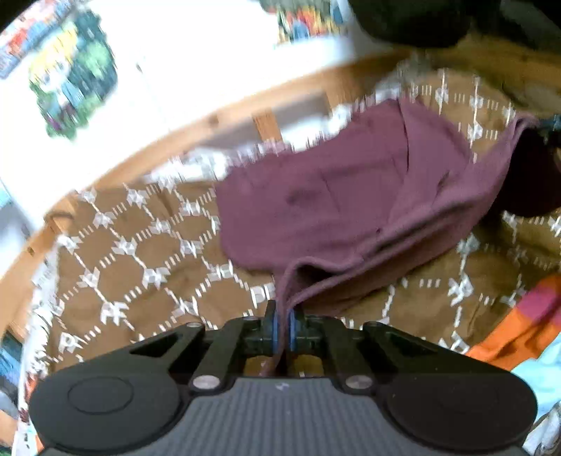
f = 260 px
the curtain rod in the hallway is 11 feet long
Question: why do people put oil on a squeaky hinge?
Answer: oil cuts down the friction between the metal parts so they move smoothly and quietly.

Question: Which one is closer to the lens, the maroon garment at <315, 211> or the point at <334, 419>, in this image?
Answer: the point at <334, 419>

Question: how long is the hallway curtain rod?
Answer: 11 feet

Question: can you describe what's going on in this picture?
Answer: a dark gripper at the bottom of the view is over a bed with a patterned brown cover. a plum-colored cloth is spread on the bed, with one part of it lifted and stretched toward the right. there's a wooden rail and a white wall with colorful decorations behind it.

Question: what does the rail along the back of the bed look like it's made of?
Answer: light wood

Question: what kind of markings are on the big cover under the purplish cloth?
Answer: white star-like or jagged shapes

